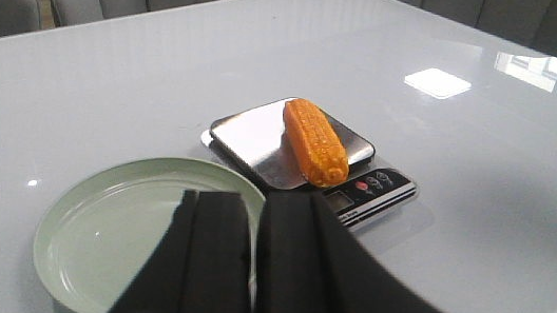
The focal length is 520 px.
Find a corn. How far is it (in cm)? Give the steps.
Pixel: (321, 154)
Endpoints: (293, 150), (336, 133)
Apparent size = sqrt((336 - 293)^2 + (150 - 133)^2) = 46 px
Actual size ≈ 4.3 cm
Distance = focal length * actual size / apparent size = 520 * 4.3 / 46 = 48.6 cm
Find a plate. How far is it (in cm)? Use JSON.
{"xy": [102, 230], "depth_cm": 45.8}
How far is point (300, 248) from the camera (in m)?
0.094
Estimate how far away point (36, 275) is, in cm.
42.2
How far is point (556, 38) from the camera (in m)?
1.057
